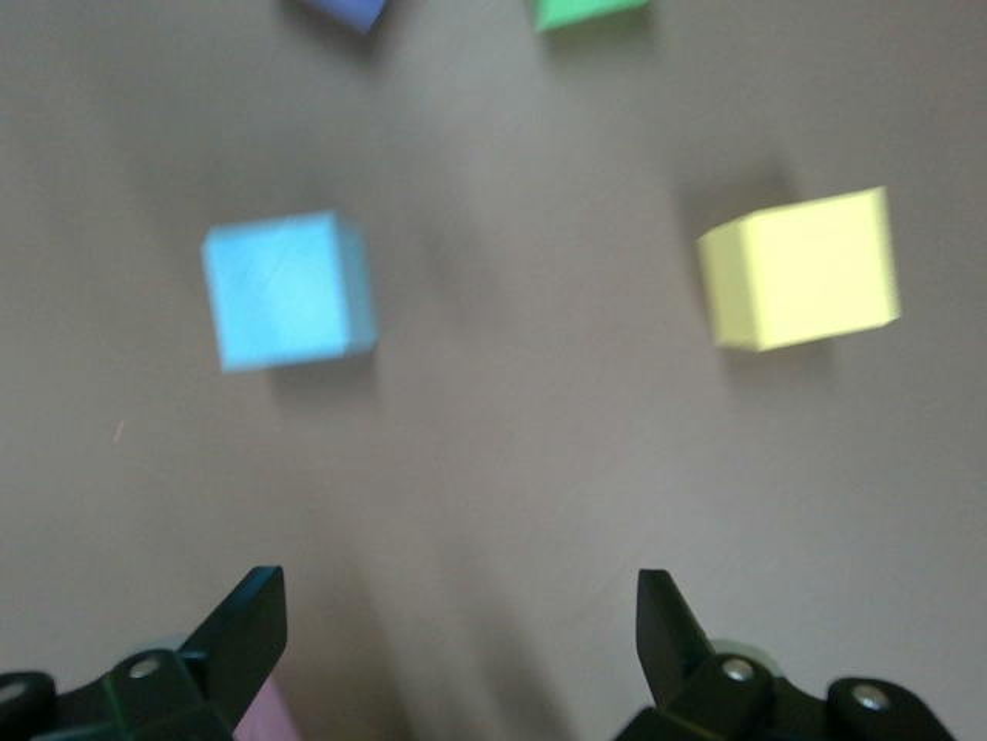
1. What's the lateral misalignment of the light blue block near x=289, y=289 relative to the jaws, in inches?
Left 3 in
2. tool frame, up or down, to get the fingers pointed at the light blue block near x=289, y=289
Up
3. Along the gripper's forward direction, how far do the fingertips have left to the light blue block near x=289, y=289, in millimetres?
About 120 mm
